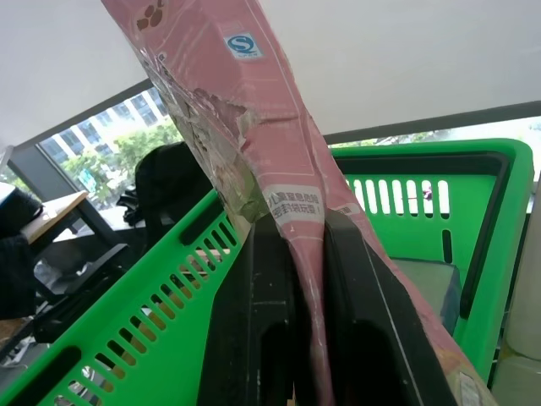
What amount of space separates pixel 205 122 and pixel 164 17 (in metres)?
0.041

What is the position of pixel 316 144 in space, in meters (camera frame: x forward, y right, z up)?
(0.093, 0.013, 0.017)

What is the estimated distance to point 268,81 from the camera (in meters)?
0.095

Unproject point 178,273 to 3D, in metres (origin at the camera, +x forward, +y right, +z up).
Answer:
(0.364, -0.101, -0.076)

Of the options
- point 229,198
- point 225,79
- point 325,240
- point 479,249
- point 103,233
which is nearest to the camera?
point 325,240

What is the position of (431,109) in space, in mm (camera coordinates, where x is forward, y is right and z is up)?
(638, 310, 184)

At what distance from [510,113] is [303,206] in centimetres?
66.8

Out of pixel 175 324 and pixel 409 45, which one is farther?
pixel 409 45

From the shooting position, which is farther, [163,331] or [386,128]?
[386,128]

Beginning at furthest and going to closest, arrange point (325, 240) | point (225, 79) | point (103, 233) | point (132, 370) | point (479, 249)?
point (103, 233), point (132, 370), point (479, 249), point (225, 79), point (325, 240)

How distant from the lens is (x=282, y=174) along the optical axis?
80mm

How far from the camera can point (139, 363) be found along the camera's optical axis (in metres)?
0.327

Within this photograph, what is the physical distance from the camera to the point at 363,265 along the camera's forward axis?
6.4 centimetres

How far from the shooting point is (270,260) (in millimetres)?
64

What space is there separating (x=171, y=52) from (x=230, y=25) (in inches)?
0.94

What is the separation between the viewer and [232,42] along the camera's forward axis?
0.325 feet

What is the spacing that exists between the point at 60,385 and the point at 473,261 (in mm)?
330

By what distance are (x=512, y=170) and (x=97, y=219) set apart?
133.1cm

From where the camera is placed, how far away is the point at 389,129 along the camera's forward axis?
2.324ft

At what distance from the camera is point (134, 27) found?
122 mm

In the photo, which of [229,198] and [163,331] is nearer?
[229,198]

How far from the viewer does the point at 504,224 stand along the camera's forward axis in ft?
0.710

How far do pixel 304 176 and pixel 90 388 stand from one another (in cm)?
31.6
